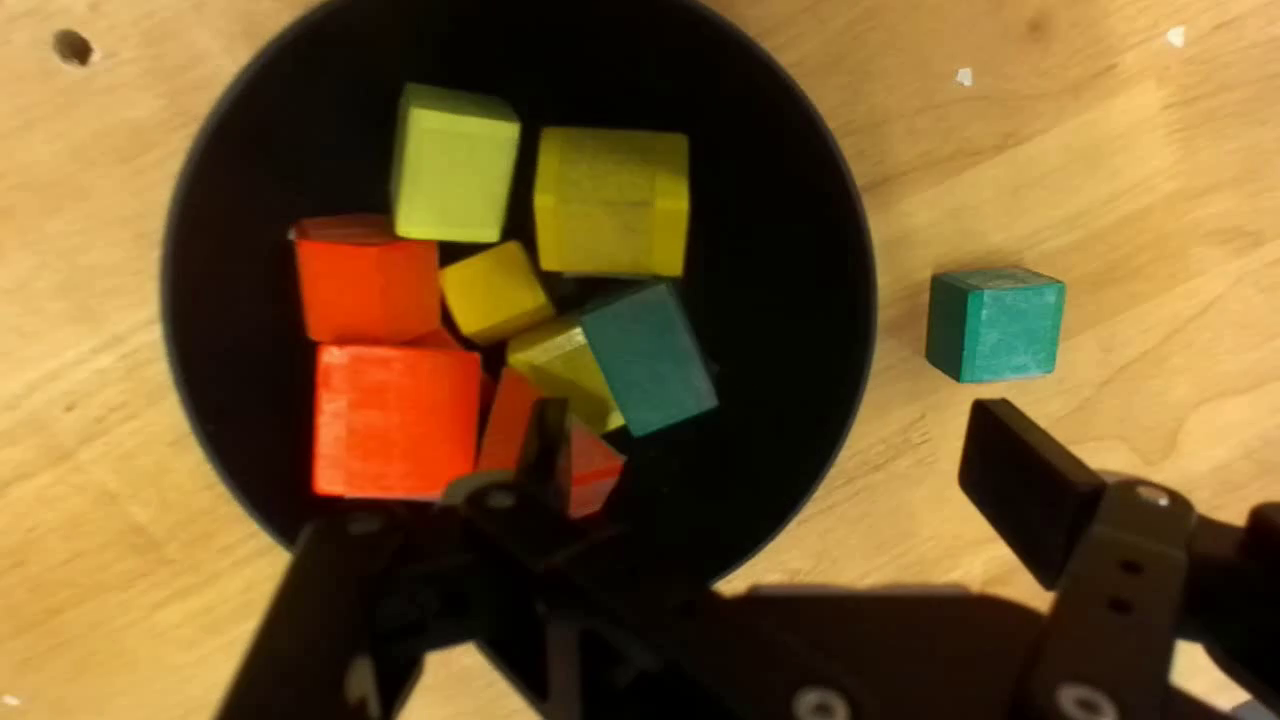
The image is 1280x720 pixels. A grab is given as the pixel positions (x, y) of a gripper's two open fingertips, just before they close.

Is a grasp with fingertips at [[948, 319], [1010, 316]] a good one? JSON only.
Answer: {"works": false, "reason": "too_narrow"}

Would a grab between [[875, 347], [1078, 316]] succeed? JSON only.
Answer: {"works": true}

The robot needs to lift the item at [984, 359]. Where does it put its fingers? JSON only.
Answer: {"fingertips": [[964, 232], [972, 401]]}

